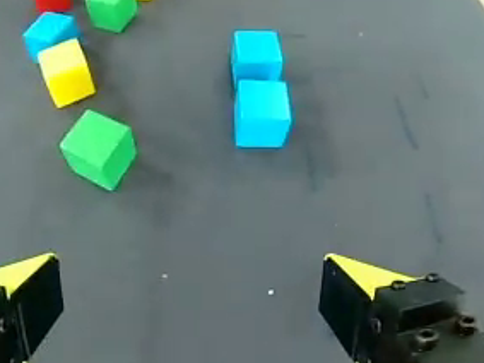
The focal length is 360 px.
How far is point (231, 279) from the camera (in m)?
0.180
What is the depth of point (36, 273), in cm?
8.7
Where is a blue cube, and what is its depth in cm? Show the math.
Location: (264, 110)
Endpoints: (263, 81), (263, 148)
Span in the image = 148 - 81 = 67 px
Actual span ≈ 4.1 cm
Depth = focal length × actual span / span in the image = 360 × 4.1 / 67 = 22.0 cm
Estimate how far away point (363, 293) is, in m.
0.073
